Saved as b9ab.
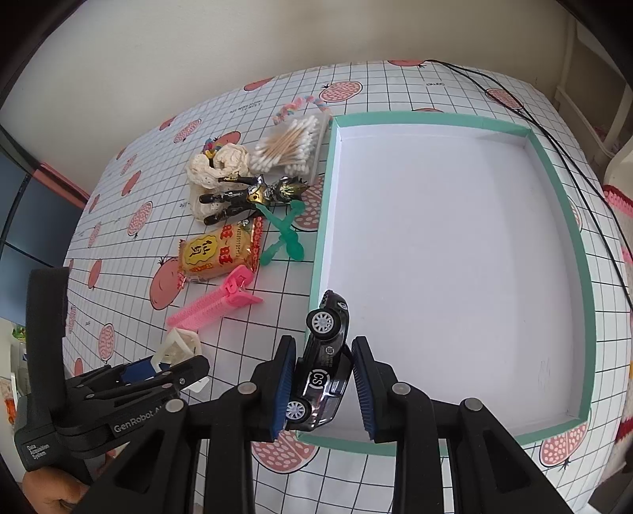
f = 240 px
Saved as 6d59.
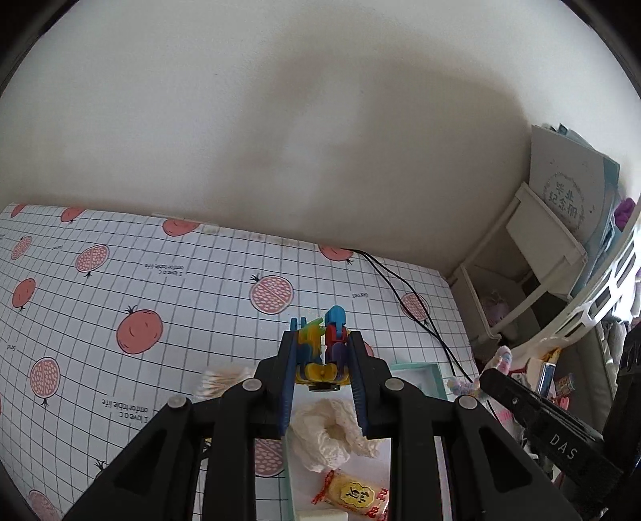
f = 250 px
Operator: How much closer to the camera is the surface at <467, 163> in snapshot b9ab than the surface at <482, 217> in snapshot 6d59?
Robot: 22.5 cm.
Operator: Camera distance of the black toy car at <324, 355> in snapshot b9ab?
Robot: About 10.8 cm.
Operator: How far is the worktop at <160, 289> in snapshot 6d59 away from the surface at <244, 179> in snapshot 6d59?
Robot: About 22.2 cm.
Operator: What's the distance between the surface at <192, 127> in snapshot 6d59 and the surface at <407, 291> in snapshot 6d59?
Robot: About 49.3 cm.
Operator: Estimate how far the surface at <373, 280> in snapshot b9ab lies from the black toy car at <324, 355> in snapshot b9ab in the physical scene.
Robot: About 12.0 cm.
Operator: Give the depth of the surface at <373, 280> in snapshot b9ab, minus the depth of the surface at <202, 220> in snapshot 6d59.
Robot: -21.5 cm.
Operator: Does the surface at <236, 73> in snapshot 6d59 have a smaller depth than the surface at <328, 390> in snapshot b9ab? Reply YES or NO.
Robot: NO.
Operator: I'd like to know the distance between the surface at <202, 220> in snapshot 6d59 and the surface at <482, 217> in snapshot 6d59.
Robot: About 59.3 cm.
